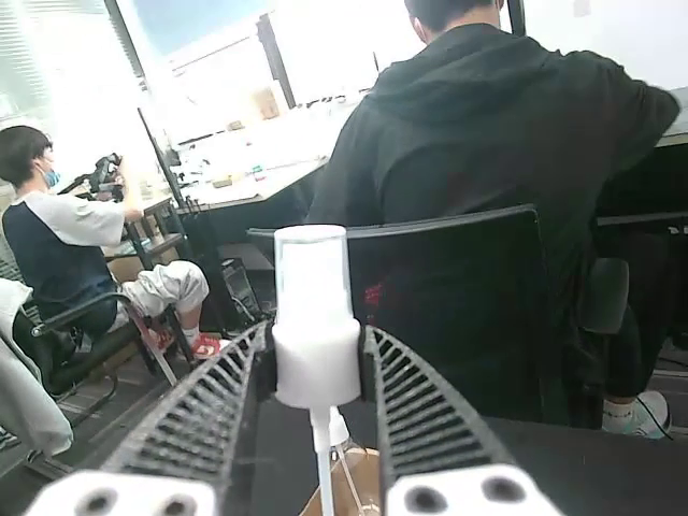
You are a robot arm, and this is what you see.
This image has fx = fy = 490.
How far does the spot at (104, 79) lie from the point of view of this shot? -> 283.6 centimeters.
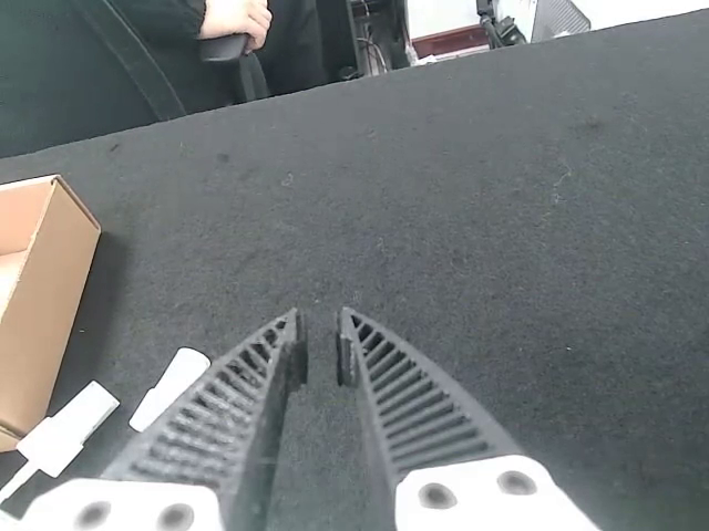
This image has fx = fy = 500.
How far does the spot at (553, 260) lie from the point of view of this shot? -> 29.5 centimeters.
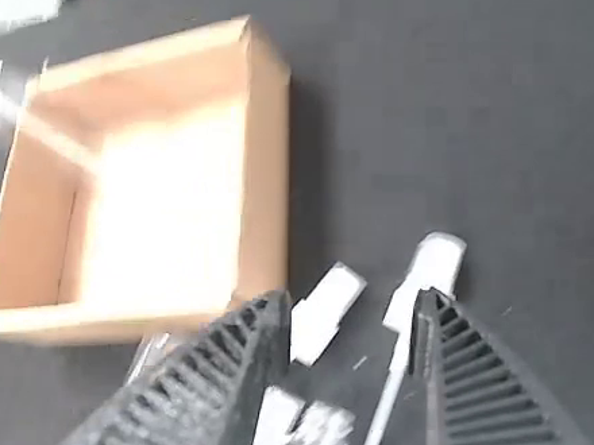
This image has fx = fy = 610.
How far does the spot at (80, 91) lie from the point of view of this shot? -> 36.7 centimeters.
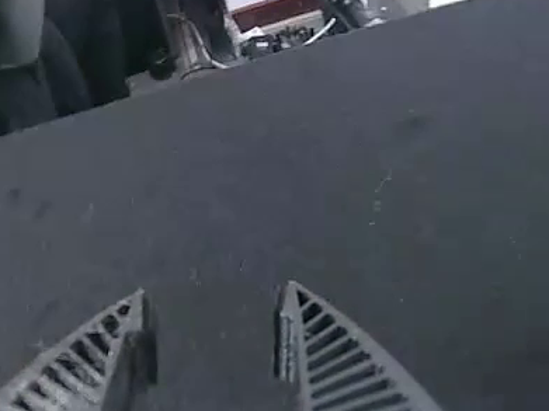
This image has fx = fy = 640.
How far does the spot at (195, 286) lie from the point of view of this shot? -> 31.1 centimeters.
